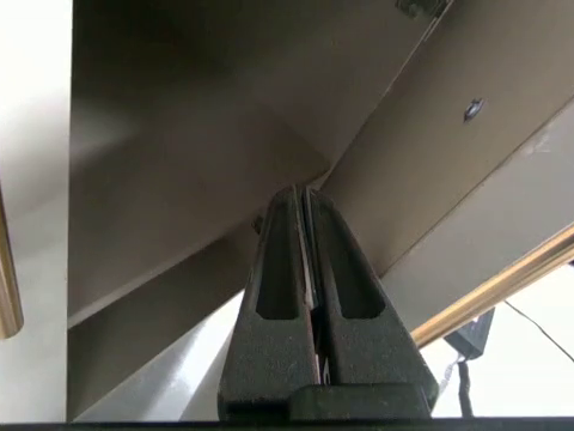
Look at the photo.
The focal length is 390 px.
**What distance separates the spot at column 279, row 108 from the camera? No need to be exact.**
53 cm.

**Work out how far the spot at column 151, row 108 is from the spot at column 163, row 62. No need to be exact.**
12 cm.

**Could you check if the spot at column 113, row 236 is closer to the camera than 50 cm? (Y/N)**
Y.

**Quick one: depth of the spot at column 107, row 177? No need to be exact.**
35 cm.

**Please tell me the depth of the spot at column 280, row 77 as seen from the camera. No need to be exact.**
51 cm.

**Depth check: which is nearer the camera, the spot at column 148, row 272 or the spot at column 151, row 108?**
The spot at column 148, row 272.

